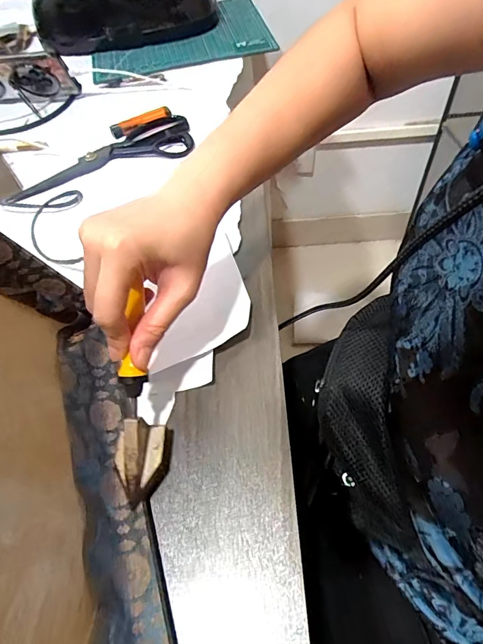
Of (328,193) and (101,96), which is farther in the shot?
(328,193)

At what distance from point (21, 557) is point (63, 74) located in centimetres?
58.5

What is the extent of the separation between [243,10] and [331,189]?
0.585 meters

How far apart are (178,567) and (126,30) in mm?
748

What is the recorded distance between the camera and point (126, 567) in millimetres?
265

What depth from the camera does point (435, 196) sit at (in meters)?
0.231

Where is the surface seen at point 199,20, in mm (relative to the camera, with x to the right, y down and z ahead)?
(-71, -508, 670)

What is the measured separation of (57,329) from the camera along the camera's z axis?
1.081 ft

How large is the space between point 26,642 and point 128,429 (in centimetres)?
11.8

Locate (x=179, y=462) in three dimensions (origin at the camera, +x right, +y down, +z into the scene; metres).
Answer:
(-0.047, 0.105, 0.316)

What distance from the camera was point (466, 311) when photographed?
20.2 cm

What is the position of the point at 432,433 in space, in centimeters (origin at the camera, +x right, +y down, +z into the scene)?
(10.6, 6.1, 23.2)

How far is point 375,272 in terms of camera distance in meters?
1.325

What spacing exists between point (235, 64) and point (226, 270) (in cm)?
42.8

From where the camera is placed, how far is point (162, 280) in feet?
0.910

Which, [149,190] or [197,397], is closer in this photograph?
[197,397]

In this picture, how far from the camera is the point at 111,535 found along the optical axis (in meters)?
0.271

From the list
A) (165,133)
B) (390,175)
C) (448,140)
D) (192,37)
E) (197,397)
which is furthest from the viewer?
(390,175)

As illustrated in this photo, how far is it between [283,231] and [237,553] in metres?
1.097

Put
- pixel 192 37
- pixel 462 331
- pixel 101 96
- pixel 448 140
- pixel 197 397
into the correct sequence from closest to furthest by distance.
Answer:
pixel 462 331
pixel 197 397
pixel 101 96
pixel 192 37
pixel 448 140

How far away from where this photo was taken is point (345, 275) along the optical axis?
4.345 feet

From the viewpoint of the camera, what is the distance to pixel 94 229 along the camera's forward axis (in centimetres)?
24.9
